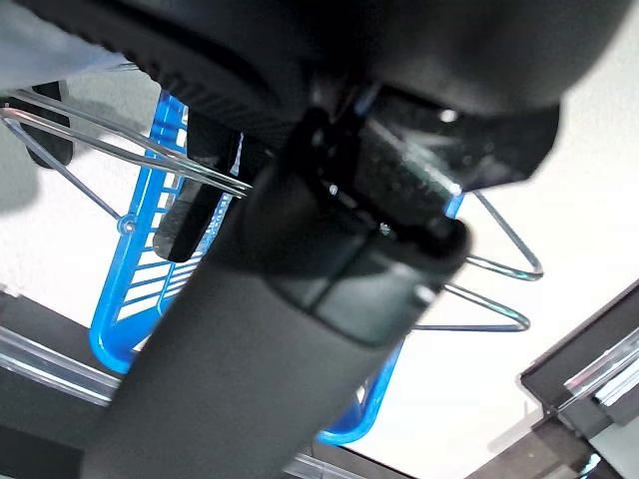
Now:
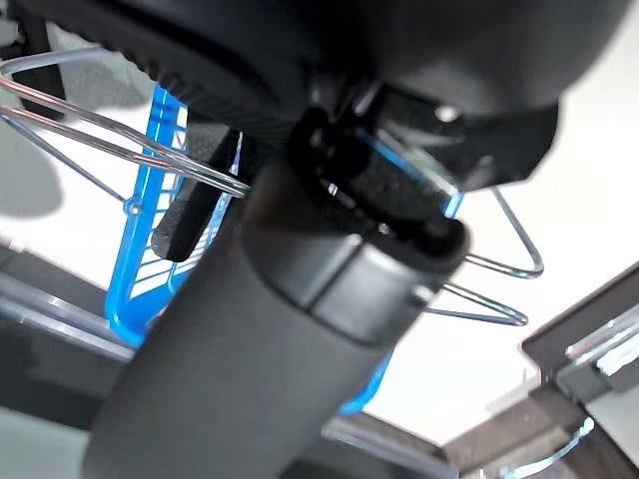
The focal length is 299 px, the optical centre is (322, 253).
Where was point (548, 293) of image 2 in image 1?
[542, 325]
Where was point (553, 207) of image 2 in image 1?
[540, 242]
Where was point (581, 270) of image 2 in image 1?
[572, 302]
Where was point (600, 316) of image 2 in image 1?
[596, 346]
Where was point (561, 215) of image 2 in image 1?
[548, 249]
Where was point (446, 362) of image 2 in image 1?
[447, 399]
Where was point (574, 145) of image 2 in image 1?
[554, 184]
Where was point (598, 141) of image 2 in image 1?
[576, 180]
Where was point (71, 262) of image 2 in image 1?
[67, 307]
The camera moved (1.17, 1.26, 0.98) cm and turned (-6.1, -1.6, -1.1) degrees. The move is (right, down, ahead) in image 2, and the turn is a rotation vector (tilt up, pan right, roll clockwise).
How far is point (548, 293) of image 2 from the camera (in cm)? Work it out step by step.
In image 1: (542, 325)
Lens distortion: small
Without the rotation = (542, 325) rotated by (6.1, 1.6, 1.1) degrees = (549, 297)
Disparity in y = 297 − 293 = 4 px, too small to triangulate
Depth ≈ 77.7 cm
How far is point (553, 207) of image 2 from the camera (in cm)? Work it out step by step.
In image 1: (540, 242)
Lens distortion: small
Without the rotation = (540, 242) rotated by (6.1, 1.6, 1.1) degrees = (556, 214)
Disparity in y = 214 − 207 = 7 px, too small to triangulate
Depth ≈ 62.0 cm
